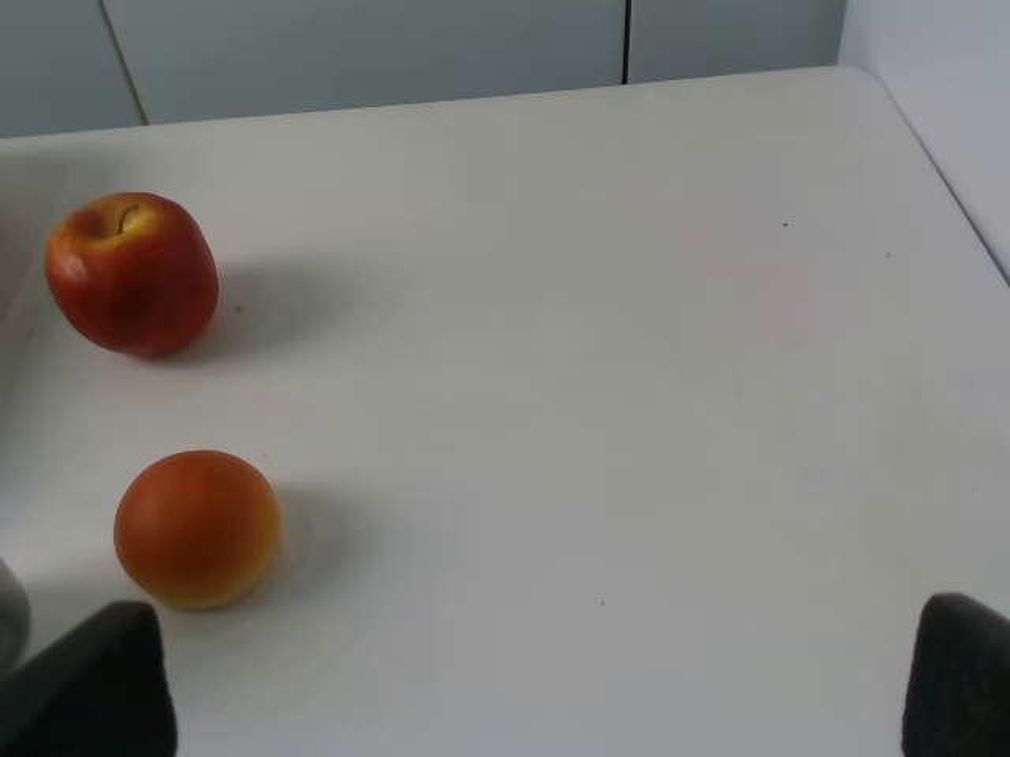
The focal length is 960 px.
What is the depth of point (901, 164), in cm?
59.7
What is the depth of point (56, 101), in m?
0.81
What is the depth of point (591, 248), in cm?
55.9
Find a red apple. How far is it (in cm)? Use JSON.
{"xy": [134, 275], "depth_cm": 47.7}
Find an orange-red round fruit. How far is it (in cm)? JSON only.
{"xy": [196, 527], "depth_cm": 38.9}
